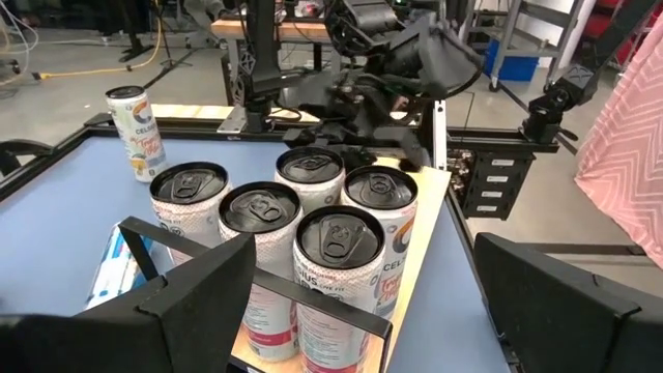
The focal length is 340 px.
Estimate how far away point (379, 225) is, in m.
0.207
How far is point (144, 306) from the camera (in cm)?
6.0
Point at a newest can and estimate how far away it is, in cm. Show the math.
Position in the image: (130, 108)
Edge pixels: (121, 138), (156, 126)
Apparent size = √((156 − 121)² + (138 − 126)²) = 37 px
Physical size ≈ 5.6 cm
Distance = focal length × physical size ÷ apparent size = 340 × 5.6 ÷ 37 = 51.5 cm
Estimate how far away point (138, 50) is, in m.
4.530
